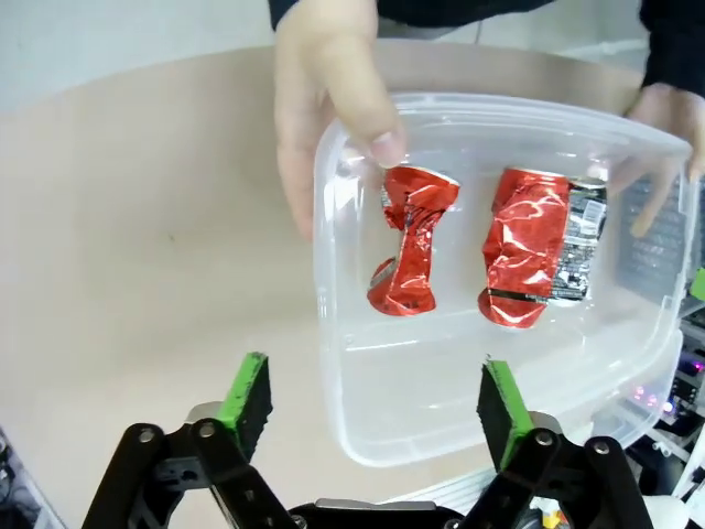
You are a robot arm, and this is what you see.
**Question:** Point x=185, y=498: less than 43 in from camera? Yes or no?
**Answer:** Yes.

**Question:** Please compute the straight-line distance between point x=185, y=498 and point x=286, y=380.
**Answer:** Best guess: 9.1 in.

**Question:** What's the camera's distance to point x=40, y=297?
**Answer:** That's 13.0 in.

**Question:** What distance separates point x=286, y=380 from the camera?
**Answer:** 16.9 in from the camera.

